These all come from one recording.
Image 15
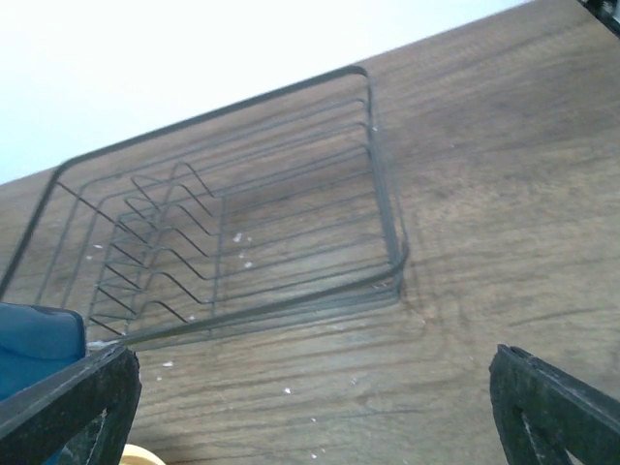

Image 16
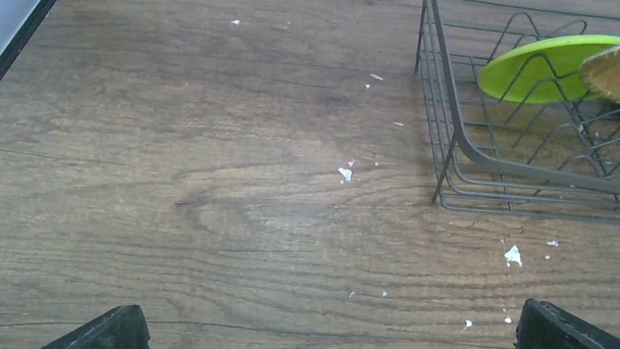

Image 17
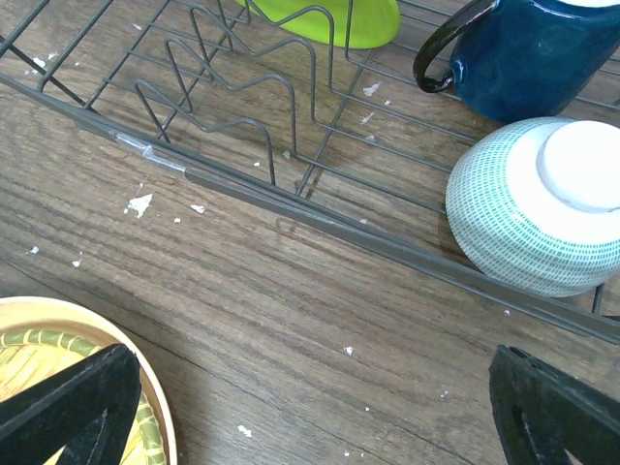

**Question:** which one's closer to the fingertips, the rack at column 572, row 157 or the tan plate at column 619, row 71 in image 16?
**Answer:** tan plate

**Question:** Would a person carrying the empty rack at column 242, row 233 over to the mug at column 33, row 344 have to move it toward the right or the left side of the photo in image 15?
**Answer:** left

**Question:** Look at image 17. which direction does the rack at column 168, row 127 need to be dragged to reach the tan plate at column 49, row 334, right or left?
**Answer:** left

